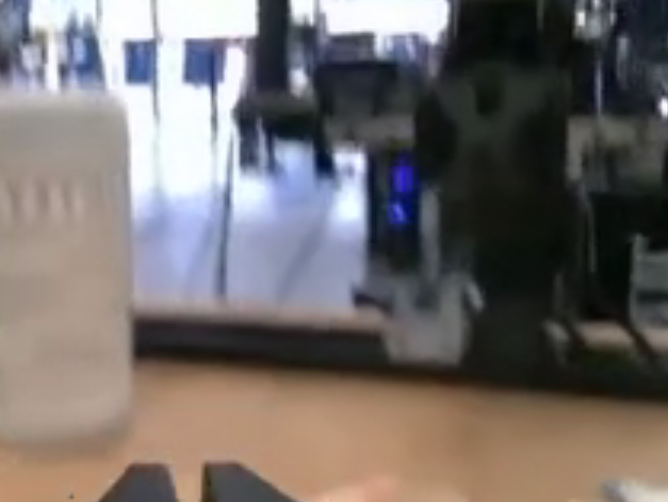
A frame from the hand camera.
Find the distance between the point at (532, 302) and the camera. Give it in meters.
0.751
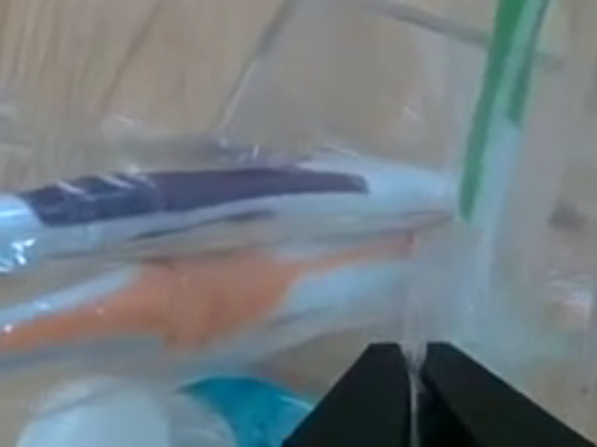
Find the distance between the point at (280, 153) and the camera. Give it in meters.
0.198
